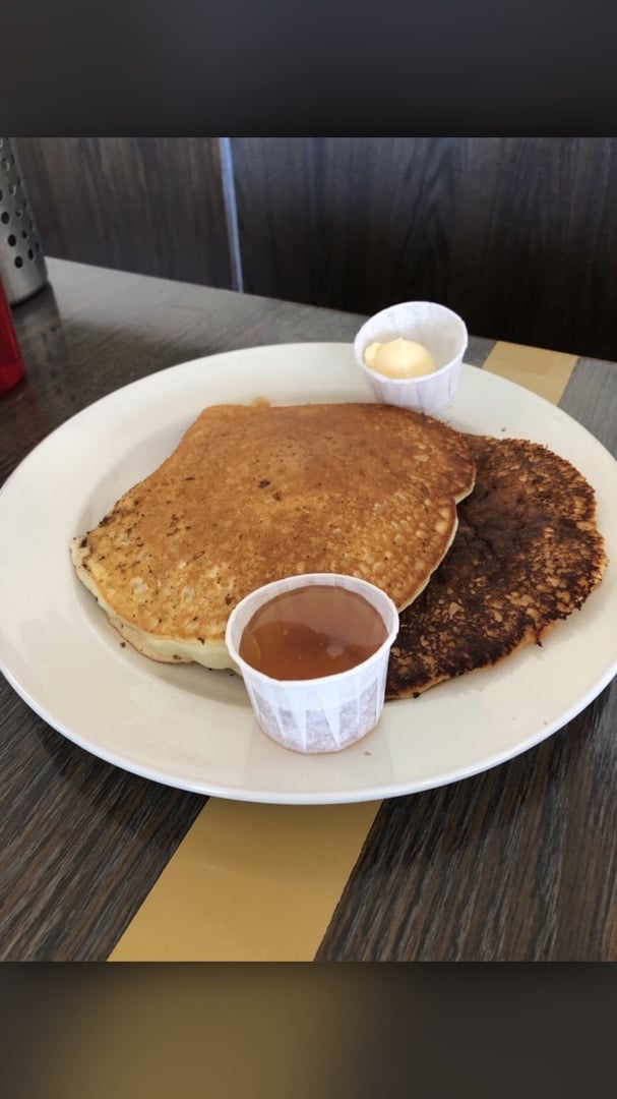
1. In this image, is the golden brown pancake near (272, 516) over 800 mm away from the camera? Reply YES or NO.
NO.
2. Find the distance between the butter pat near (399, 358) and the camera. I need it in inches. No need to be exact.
20 in.
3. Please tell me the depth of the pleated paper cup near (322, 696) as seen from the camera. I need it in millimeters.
338 mm.
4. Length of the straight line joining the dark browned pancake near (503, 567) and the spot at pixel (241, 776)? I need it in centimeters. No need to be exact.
14 cm.
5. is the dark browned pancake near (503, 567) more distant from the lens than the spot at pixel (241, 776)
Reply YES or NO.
YES.
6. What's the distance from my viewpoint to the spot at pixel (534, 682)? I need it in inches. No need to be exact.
15 in.
